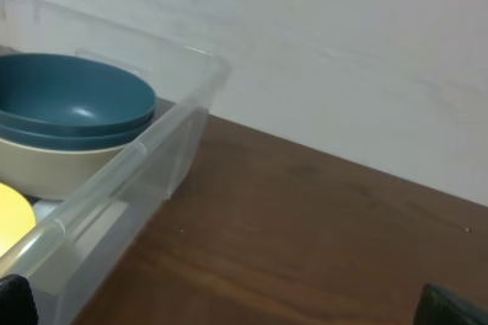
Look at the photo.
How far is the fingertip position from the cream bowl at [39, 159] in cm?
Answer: Approx. 26.1cm.
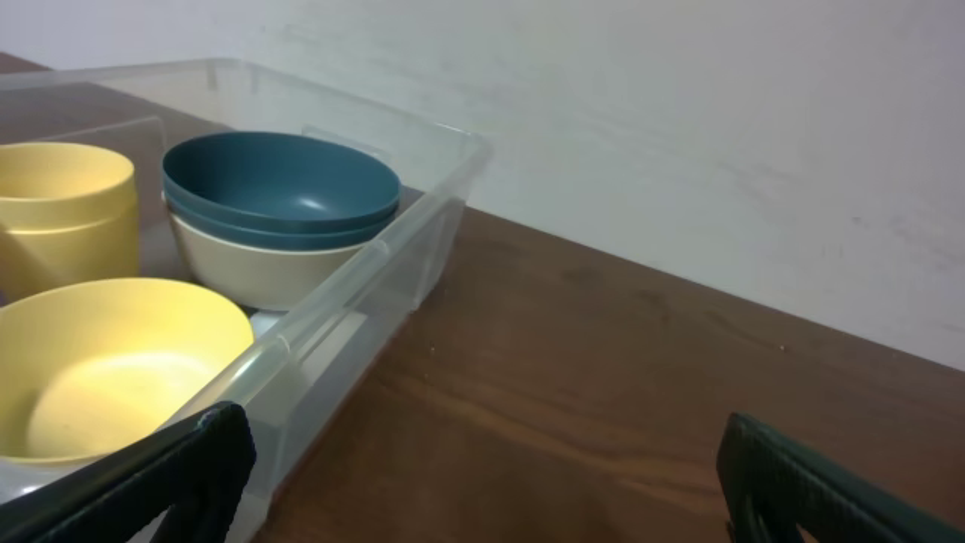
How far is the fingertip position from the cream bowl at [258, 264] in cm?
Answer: Approx. 26.2cm.
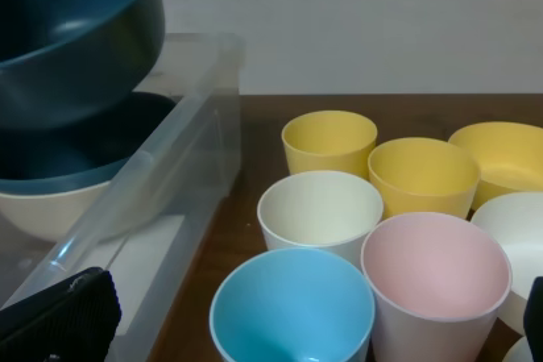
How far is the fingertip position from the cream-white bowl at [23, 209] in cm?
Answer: Approx. 30.1cm.
